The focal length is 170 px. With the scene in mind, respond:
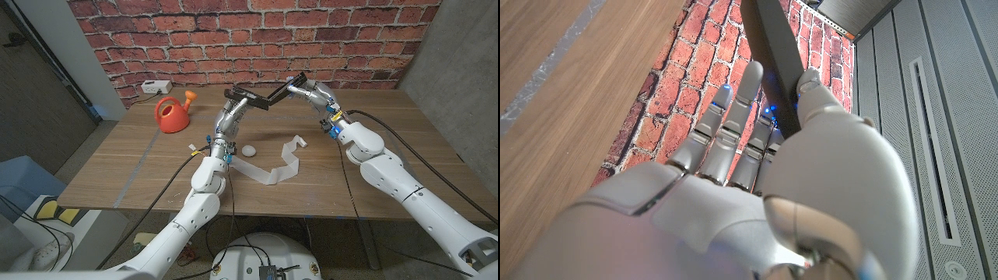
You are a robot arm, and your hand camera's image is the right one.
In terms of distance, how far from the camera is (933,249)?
91.0cm

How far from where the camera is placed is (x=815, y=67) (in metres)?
0.805

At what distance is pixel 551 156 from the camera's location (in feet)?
0.906

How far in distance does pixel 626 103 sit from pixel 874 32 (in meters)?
2.250

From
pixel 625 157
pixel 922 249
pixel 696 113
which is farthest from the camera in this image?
pixel 922 249

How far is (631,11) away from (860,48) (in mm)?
2180

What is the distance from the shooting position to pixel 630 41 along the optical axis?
15.27 inches

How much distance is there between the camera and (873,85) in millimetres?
1552

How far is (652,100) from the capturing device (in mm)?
516

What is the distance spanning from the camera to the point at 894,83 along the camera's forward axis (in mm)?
1395

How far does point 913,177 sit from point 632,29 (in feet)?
4.972

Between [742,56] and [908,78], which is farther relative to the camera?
[908,78]

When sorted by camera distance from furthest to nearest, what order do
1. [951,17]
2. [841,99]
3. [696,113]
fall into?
[951,17]
[841,99]
[696,113]

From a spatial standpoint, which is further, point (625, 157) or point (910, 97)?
point (910, 97)

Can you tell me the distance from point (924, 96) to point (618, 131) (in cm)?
170.4

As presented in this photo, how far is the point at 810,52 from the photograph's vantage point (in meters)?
0.822

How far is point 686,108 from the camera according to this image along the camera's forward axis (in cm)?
54.4

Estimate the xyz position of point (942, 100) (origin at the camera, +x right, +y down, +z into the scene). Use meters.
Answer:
(1.191, -0.262, 1.079)

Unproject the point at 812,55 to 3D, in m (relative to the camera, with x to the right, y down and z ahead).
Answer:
(0.285, -0.397, 0.819)

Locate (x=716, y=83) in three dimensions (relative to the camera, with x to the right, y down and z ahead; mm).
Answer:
(-124, -201, 601)

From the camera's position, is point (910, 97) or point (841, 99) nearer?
point (841, 99)

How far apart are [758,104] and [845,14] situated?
188.1 cm

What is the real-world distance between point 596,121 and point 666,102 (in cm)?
19.9
